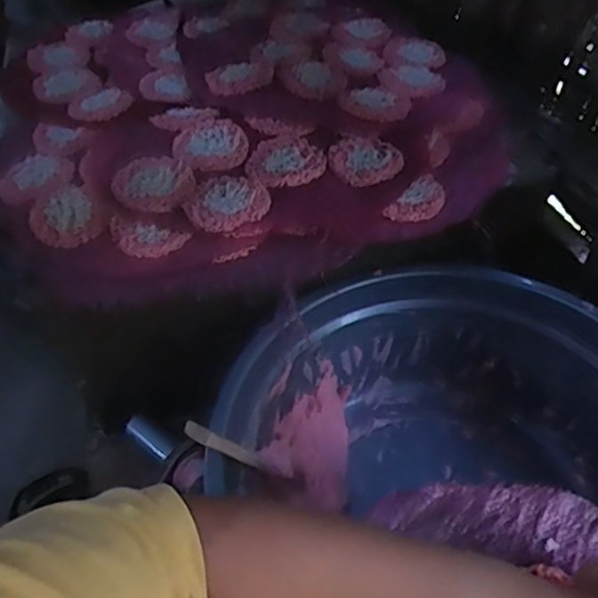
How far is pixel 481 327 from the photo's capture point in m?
0.648

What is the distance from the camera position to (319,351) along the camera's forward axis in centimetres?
62.9

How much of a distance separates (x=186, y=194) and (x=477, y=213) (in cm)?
28.2

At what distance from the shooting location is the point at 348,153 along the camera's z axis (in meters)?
0.622

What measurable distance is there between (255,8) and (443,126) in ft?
1.180

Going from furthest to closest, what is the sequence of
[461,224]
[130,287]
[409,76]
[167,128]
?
[409,76]
[167,128]
[461,224]
[130,287]

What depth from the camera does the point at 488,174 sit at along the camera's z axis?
0.601 meters

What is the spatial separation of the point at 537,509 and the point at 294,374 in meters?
0.263

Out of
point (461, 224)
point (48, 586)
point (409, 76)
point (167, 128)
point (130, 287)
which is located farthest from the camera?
point (409, 76)

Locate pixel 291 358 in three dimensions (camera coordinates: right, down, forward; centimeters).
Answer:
(-0.8, 5.9, 59.6)

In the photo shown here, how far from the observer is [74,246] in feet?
1.796

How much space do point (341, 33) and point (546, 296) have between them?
450 mm

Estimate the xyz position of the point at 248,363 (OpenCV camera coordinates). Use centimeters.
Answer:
(-4.7, 6.0, 55.0)

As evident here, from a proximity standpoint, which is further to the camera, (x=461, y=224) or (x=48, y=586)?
(x=461, y=224)

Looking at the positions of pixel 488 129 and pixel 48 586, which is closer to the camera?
pixel 48 586

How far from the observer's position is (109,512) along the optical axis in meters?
0.293

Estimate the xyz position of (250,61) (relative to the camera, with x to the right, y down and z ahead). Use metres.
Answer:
(-0.060, -0.294, 0.735)

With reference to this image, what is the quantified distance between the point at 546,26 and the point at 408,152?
0.389 meters

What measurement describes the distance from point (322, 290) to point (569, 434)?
31.0 cm

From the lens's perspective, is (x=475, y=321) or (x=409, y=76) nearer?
(x=475, y=321)

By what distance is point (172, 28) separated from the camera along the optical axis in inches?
32.34

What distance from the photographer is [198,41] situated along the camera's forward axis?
2.526ft

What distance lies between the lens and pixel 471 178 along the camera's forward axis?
0.597 m
